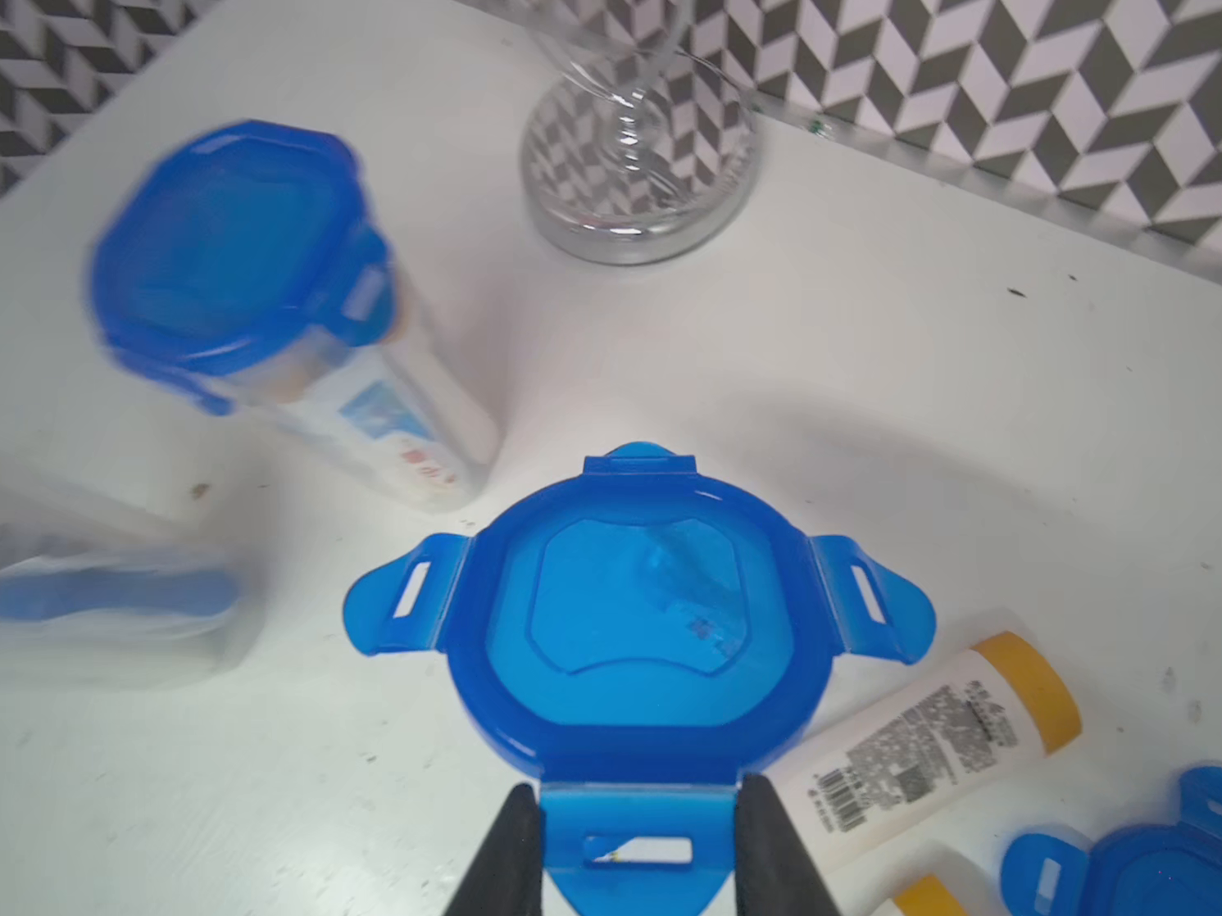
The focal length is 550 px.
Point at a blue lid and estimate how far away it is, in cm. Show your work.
Pixel: (240, 253)
Edge pixels: (101, 328), (365, 202)
Size in the image = √((365 - 101)² + (328 - 202)²) = 293 px
True size ≈ 8.4 cm
Depth = focal length × true size / size in the image = 550 × 8.4 / 293 = 15.8 cm
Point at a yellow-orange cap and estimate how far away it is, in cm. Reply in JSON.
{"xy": [1016, 659], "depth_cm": 21.8}
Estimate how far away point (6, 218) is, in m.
0.41
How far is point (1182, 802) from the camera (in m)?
0.21
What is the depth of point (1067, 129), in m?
0.28
